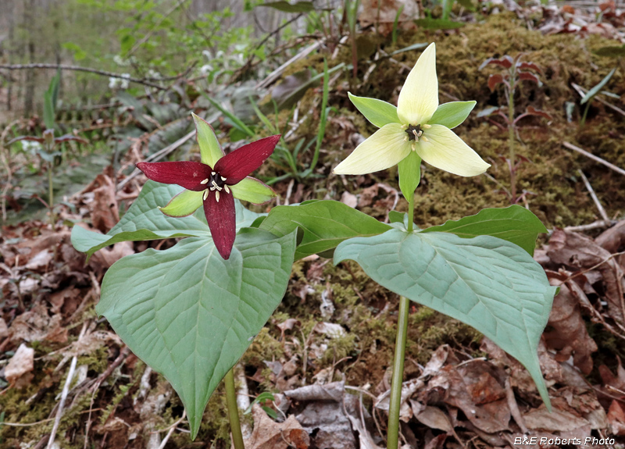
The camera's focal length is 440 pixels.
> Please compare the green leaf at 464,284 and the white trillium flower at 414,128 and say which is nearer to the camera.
green leaf
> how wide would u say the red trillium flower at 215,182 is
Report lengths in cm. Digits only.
6.9
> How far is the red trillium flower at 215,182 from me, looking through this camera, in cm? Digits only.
22.7
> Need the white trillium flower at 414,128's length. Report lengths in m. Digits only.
0.075
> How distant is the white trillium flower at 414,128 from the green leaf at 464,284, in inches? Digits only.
3.3
